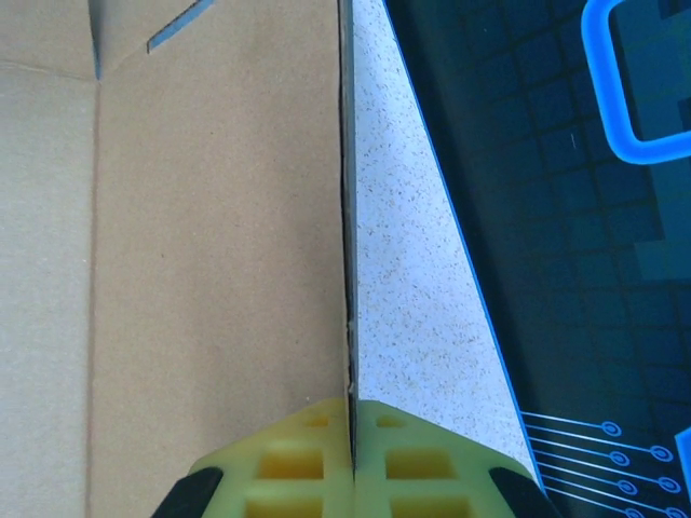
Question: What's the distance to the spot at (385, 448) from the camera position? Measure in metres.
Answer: 0.071

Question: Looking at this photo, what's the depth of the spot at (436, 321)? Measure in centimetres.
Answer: 39.6

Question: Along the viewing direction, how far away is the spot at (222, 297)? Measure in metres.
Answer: 0.148

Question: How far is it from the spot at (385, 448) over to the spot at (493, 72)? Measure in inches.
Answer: 14.7

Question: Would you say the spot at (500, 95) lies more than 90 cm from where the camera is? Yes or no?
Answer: no

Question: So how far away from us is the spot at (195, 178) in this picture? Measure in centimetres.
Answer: 16.0

